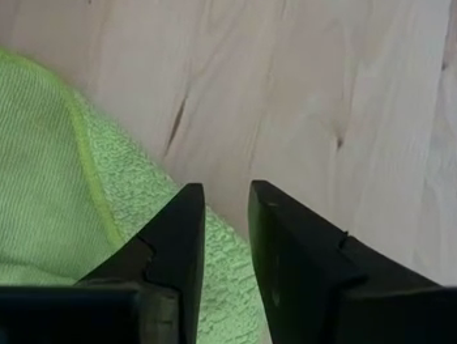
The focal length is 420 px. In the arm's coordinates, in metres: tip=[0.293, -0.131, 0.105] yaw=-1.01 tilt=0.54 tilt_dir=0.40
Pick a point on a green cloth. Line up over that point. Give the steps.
Green cloth: pixel (60, 189)
Going straight down, the gripper lands at: (180, 203)
Offset right in the picture: about -0.060 m
Offset up in the picture: about 0.007 m
Picture right, in the arm's axes = (cos(yaw), sin(yaw)) = (cos(-1.01), sin(-1.01)) = (0.532, -0.847)
Picture up, in the arm's axes = (-sin(yaw), cos(yaw)) = (0.847, 0.532)
Move = offset right * picture right + offset up * picture up = -0.060 * (0.532, -0.847) + 0.007 * (0.847, 0.532) = (-0.026, 0.055) m
New position = tip + move = (0.293, -0.131) + (-0.026, 0.055) = (0.267, -0.076) m
Length of the move = sqrt((-0.026)^2 + 0.055^2) = 0.061 m
Already lined up (within 0.02 m)? 0.061 >= 0.02, so no
